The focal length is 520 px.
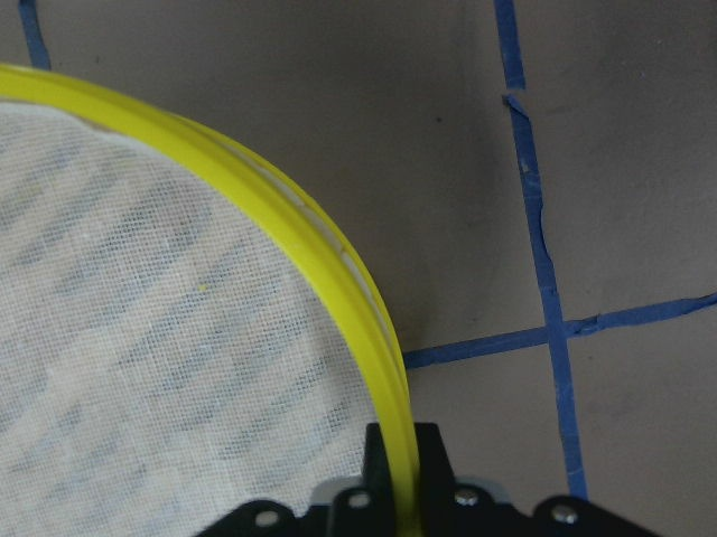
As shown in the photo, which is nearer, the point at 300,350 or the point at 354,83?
the point at 300,350

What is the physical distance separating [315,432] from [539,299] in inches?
6.26

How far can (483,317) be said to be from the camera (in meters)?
0.290

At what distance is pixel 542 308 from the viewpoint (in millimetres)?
290

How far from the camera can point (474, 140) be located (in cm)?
27.8

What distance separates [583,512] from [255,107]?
9.40 inches

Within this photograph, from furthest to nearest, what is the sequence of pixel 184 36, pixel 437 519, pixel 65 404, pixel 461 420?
pixel 461 420, pixel 184 36, pixel 65 404, pixel 437 519

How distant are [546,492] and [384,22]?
0.278m

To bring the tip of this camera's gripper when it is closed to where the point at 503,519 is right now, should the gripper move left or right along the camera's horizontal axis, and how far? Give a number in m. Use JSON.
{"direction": "right", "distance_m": 0.018}

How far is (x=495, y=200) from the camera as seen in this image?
282 millimetres

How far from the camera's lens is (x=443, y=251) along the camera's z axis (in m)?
0.285

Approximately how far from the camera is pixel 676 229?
0.285 meters

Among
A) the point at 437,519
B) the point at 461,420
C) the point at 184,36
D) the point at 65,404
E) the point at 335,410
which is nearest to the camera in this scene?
the point at 437,519

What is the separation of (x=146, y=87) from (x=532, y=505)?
317mm

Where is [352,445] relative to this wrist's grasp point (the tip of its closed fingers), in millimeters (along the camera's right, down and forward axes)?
(-15, 5, 23)

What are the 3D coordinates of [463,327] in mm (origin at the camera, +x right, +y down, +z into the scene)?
(57, 33, 290)

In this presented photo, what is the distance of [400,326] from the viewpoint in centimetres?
29.0

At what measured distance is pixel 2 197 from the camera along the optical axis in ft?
0.606

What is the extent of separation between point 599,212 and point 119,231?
23.8 centimetres

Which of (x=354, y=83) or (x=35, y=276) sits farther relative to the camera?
(x=354, y=83)

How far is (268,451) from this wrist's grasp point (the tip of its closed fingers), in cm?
5.8

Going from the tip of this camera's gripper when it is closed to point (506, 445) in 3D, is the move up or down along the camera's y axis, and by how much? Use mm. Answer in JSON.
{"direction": "down", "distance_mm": 44}

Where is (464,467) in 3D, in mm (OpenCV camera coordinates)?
(60, 115, 301)

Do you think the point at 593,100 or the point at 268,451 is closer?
the point at 268,451

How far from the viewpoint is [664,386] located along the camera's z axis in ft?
0.972

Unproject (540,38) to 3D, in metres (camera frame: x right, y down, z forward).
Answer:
(0.094, -0.120, 0.272)

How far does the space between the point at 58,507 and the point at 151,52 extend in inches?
8.60
